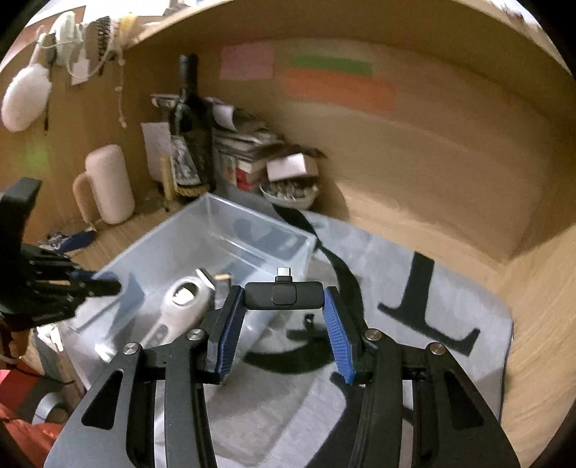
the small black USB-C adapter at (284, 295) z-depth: 0.125 m
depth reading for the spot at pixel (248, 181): 0.387 m
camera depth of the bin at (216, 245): 0.321 m
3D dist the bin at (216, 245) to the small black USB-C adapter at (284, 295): 0.221 m
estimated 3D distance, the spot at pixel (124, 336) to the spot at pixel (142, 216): 0.275 m
